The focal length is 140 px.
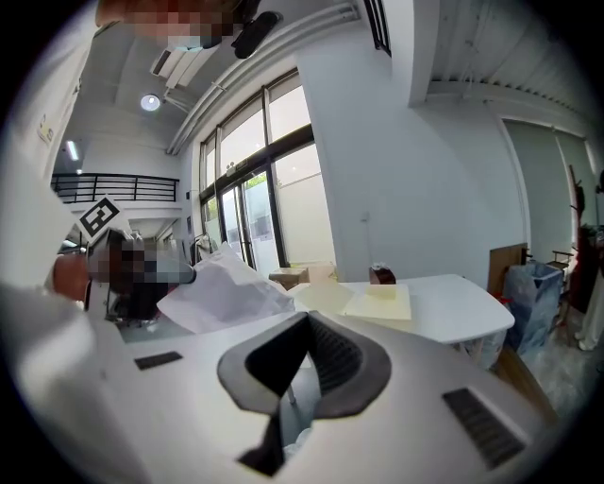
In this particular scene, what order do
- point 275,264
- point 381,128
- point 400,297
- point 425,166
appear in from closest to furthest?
point 400,297, point 425,166, point 381,128, point 275,264

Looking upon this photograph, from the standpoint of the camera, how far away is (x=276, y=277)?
1.704m

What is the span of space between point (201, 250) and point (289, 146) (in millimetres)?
2425

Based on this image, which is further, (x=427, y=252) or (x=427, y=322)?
(x=427, y=252)

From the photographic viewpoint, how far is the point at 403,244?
1195 millimetres

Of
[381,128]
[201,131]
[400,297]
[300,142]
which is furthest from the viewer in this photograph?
[201,131]

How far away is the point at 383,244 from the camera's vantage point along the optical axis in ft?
4.211

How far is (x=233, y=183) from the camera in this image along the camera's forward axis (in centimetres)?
251.9

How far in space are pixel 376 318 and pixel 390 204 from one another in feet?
3.784

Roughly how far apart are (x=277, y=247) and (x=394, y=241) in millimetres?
1557

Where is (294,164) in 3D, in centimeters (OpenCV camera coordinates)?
(-14.4, -114.0, 194.5)

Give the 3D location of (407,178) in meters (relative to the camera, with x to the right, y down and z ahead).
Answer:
(0.971, -0.600, 1.115)

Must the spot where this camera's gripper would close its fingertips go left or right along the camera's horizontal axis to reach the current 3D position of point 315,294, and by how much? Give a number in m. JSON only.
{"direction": "right", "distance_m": 0.063}

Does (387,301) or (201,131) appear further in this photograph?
(201,131)

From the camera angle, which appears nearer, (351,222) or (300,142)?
(351,222)

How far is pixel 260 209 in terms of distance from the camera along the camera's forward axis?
2.272 meters

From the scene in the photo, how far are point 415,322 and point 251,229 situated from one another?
97.60 inches

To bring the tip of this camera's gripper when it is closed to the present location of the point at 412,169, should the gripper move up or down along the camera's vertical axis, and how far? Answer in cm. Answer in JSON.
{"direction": "up", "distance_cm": 73.5}

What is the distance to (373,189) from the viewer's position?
1283 millimetres

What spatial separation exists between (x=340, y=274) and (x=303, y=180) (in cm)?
133.8

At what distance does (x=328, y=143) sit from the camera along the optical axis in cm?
143.4

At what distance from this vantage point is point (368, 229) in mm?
1342

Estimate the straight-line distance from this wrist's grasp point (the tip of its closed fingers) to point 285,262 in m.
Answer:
2.032

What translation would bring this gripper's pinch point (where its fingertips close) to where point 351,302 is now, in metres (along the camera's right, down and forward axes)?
(0.243, 0.257, 0.561)

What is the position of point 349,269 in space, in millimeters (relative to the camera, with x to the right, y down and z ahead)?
(478, 302, 1464)

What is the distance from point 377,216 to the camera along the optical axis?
128.9 cm

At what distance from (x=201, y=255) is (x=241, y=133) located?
262.7 centimetres
